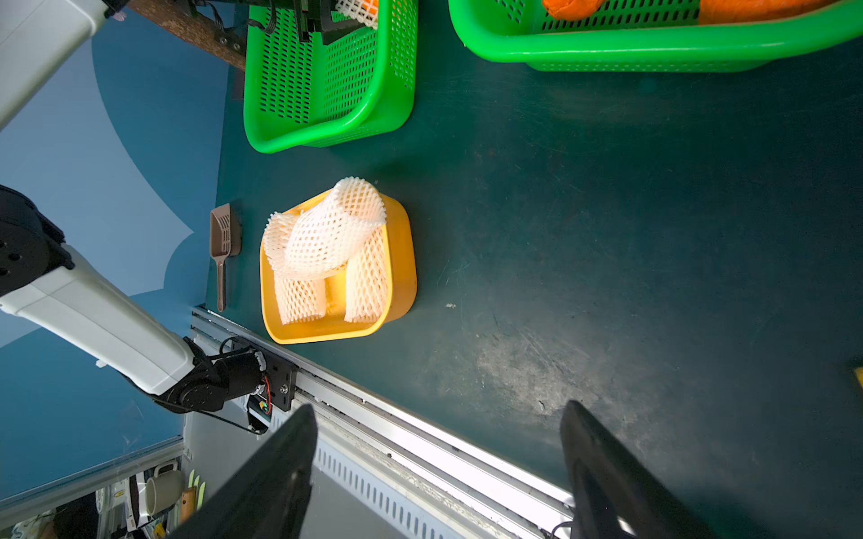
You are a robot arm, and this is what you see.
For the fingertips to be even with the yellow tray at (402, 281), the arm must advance 23 cm.
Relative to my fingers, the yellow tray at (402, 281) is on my left.
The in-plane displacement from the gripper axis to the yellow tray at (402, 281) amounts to 4 cm left and 9 cm down.
